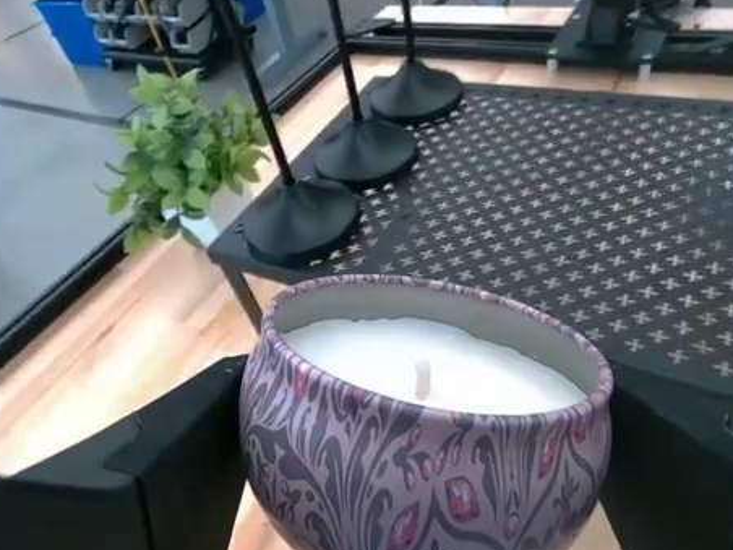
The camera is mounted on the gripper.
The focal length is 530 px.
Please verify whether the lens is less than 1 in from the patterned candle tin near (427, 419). no
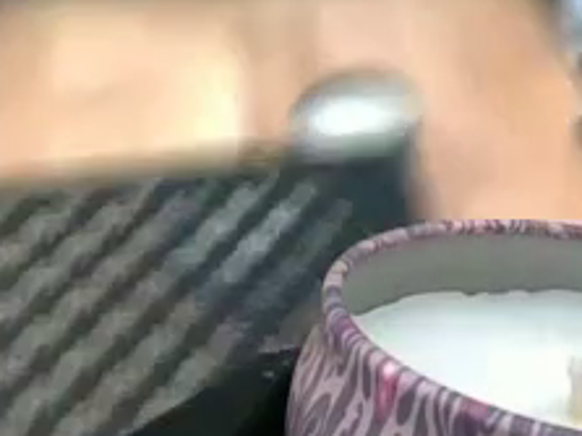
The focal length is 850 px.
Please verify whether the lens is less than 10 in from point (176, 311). yes
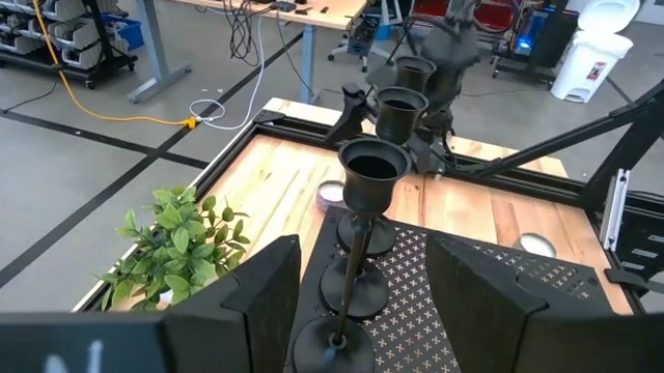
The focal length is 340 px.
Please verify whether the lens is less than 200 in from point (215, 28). yes
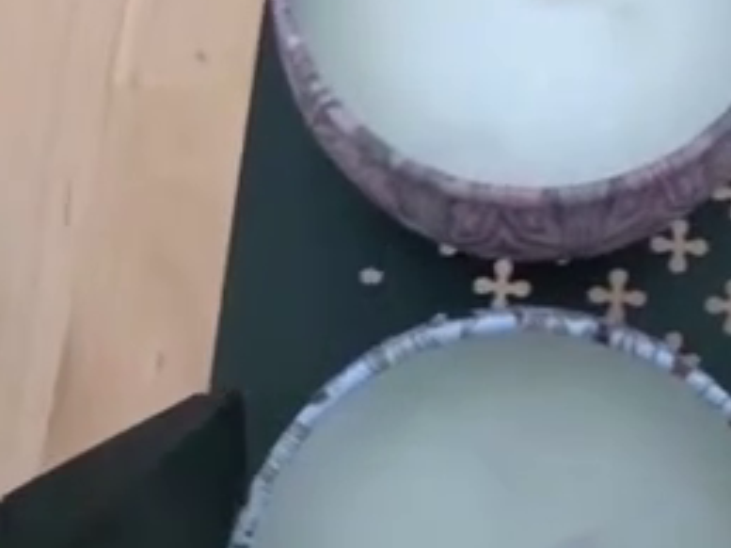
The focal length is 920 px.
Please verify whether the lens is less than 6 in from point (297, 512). yes
